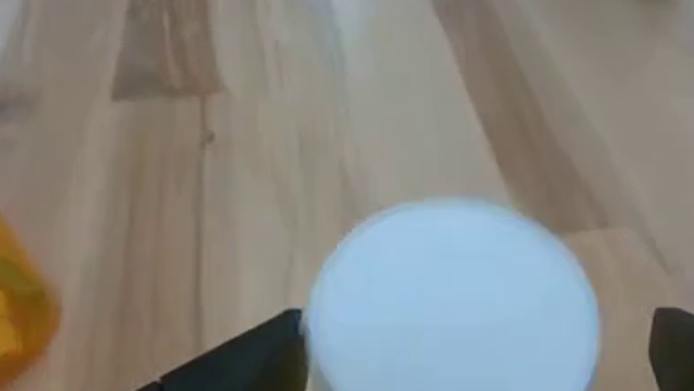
How far away from the viewer does the spot at (385, 286) sit, in meters? No need to be exact. Format: JSON
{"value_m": 0.09}
Less than 0.47 metres between the lens and the spot at (153, 35)? Format: JSON
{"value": true}
distance camera the spot at (607, 69)
(in meters) No need to be exact. Format: JSON
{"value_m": 0.24}
Which is closer to the camera if you compare the spot at (526, 4) and the spot at (176, 142)? Format: JSON
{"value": "spot at (176, 142)"}
For this image, determine the depth of the spot at (508, 60). (in meters) No need to be exact. Format: JSON
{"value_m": 0.24}
Distance, the spot at (526, 4) to the spot at (385, 286), in meters? No need to be exact. Format: JSON
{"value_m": 0.22}
How far is the spot at (667, 84) from me, looking through this camera, in meters? No need to be exact. Format: JSON
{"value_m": 0.23}
Can you estimate how far the spot at (153, 35) is from the spot at (508, 60), in meters? No need to be exact. Format: JSON
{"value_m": 0.15}
